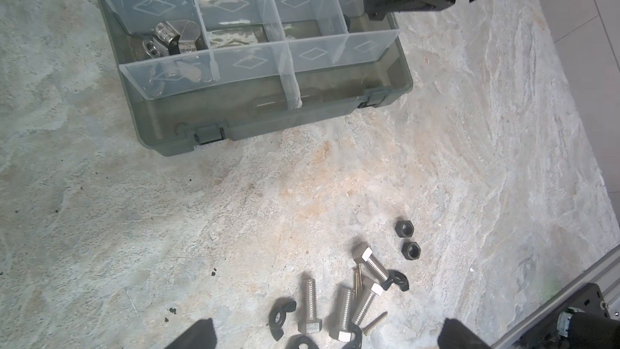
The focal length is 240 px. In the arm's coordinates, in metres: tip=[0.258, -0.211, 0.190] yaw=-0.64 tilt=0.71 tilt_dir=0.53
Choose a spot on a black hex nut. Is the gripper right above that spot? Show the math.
Black hex nut: pixel (405, 227)
Where the gripper would land: (272, 273)
Offset right in the picture ≈ 0.174 m
Offset up in the picture ≈ 0.048 m
Picture right, in the arm's axes = (cos(yaw), sin(yaw)) = (cos(-0.64), sin(-0.64)) = (0.802, -0.597)
Picture up, in the arm's axes = (-sin(yaw), cos(yaw)) = (0.597, 0.802)
Move = offset right × picture right + offset up × picture up = 0.174 × (0.802, -0.597) + 0.048 × (0.597, 0.802) = (0.168, -0.065) m
Target = tip + move = (0.258, -0.211) + (0.168, -0.065) = (0.426, -0.276) m
Distance to move = √(0.168² + (-0.065)²) = 0.180 m
Lined up (within 0.02 m)? 0.180 ≥ 0.02, so no
